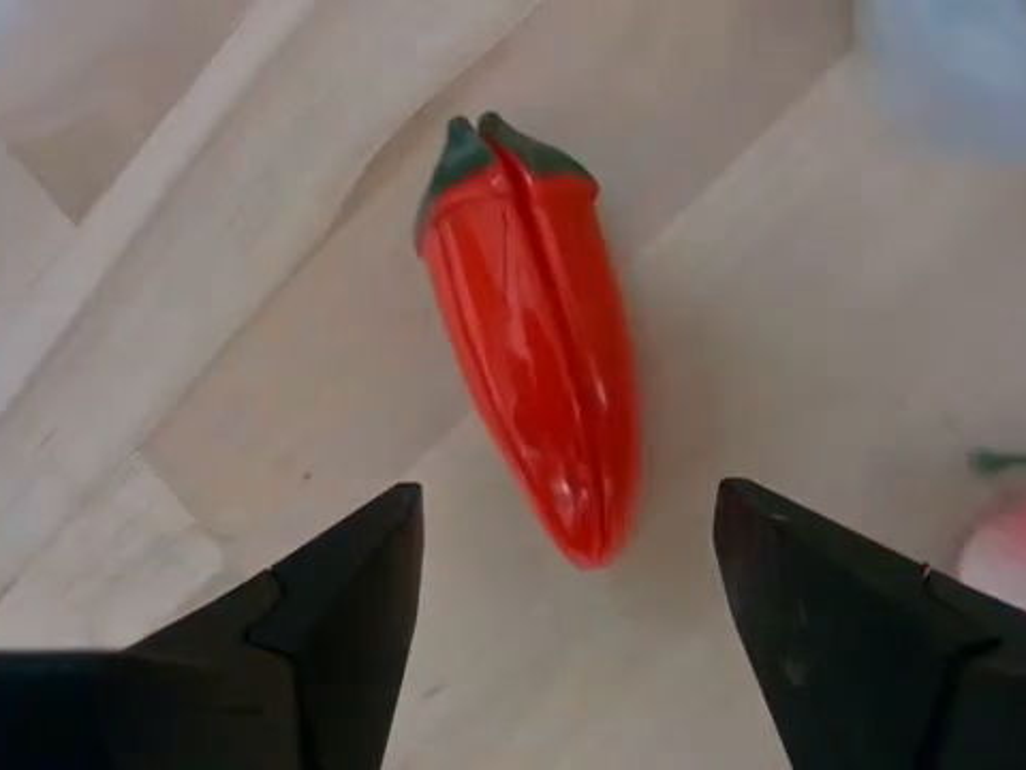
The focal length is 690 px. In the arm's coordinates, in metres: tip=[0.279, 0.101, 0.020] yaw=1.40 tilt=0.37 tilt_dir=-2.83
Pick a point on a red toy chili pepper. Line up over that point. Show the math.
Red toy chili pepper: at (507, 234)
Spot straight below the gripper: (561, 500)
Error right in the picture ≈ -0.008 m
Error up in the picture ≈ 0.044 m
Picture right, in the arm's axes = (cos(yaw), sin(yaw)) = (cos(1.40), sin(1.40)) = (0.170, 0.985)
Picture up, in the arm's axes = (-sin(yaw), cos(yaw)) = (-0.985, 0.170)
Move = error right · picture right + error up · picture up = -0.008 · (0.170, 0.985) + 0.044 · (-0.985, 0.170) = (-0.045, 0.000) m
Goal = tip + move = (0.279, 0.101) + (-0.045, 0.000) = (0.234, 0.101) m
Length of the move = √((-0.045)² + 0.000²) = 0.045 m
Lined up to begin with (within 0.02 m)? 0.045 ≥ 0.02, so no
